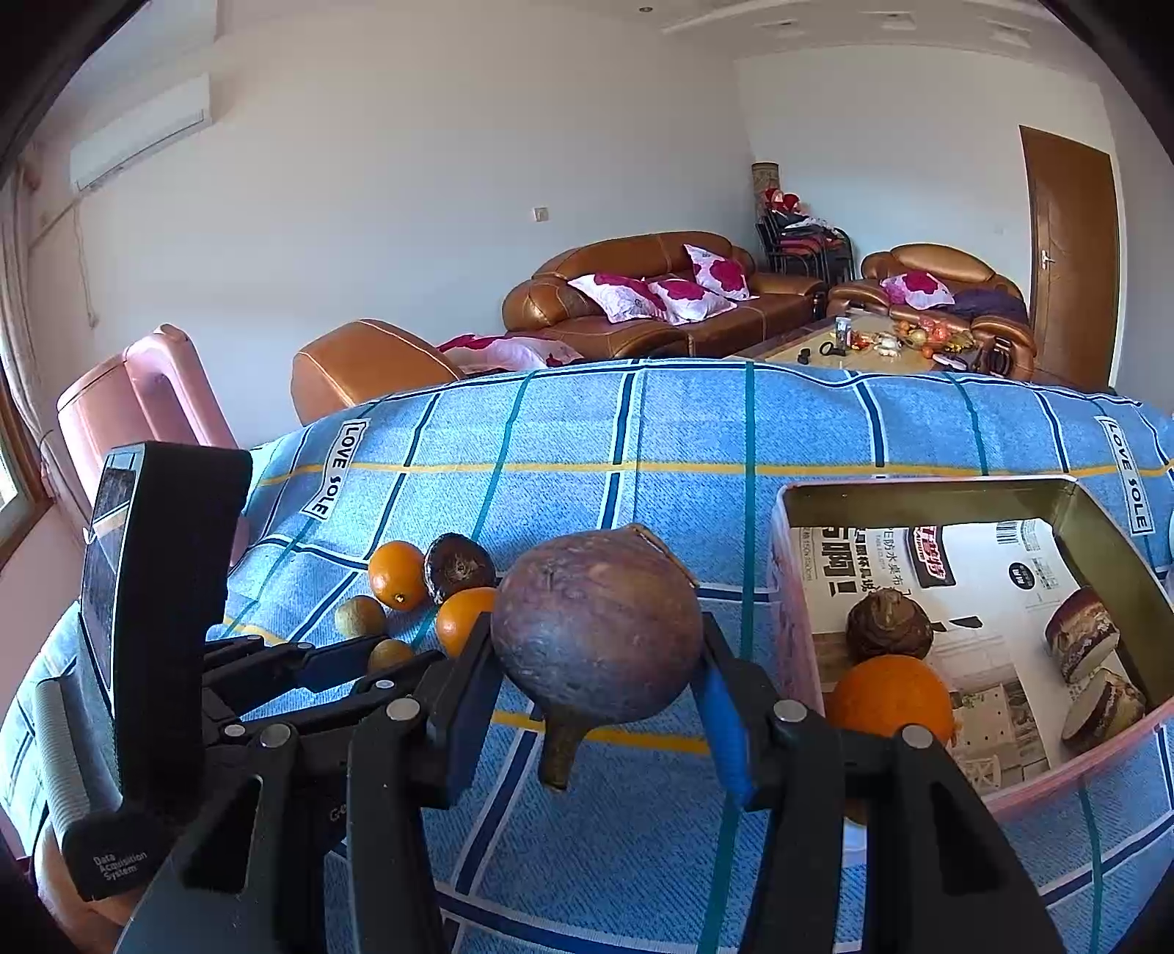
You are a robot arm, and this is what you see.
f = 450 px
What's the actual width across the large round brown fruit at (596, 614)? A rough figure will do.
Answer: 44 millimetres
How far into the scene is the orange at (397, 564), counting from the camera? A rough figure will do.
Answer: 218 millimetres
